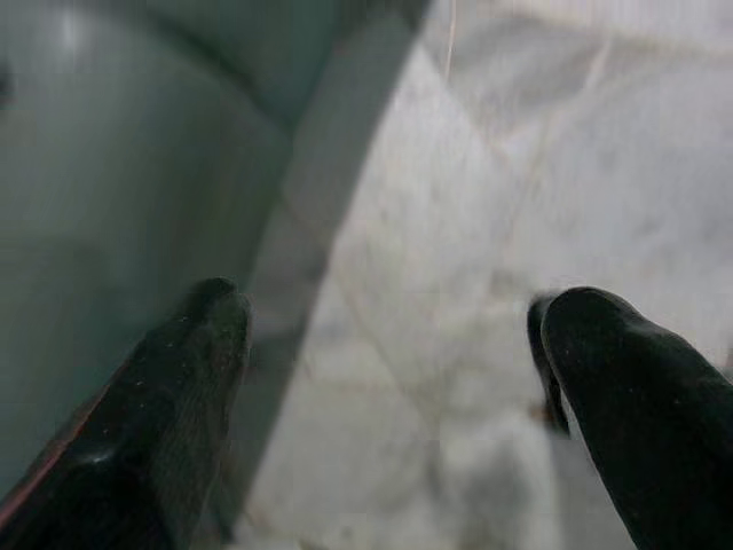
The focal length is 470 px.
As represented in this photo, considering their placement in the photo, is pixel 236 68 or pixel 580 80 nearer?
pixel 236 68

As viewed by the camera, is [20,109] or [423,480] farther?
[423,480]

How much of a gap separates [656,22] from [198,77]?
589 millimetres

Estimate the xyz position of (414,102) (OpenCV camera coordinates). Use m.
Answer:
(0.064, -0.247, 0.674)

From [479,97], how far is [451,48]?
0.082m

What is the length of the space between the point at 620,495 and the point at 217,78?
0.365 meters

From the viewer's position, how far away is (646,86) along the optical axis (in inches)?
23.72

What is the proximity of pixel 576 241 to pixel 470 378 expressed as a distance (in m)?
0.239

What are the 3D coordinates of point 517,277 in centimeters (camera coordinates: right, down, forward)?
(20.4, 0.6, 64.3)

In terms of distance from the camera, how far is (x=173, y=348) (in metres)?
0.071

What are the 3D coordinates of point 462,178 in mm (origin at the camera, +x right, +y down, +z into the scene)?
(131, -135, 660)

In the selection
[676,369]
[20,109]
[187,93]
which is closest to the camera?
[676,369]

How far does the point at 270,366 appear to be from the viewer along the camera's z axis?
76.2 centimetres

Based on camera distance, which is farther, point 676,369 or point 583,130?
point 583,130

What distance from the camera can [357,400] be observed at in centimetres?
71.5

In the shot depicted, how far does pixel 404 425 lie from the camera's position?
69.3 centimetres

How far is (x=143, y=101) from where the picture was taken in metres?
0.310

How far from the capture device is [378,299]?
69.8 cm

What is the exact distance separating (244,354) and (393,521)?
0.714 meters

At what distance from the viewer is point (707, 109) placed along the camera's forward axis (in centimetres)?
58.8

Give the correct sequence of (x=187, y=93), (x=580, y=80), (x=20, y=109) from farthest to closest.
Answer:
(x=580, y=80) > (x=187, y=93) > (x=20, y=109)

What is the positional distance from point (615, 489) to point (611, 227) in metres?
0.613

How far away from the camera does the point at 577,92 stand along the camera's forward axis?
621 mm
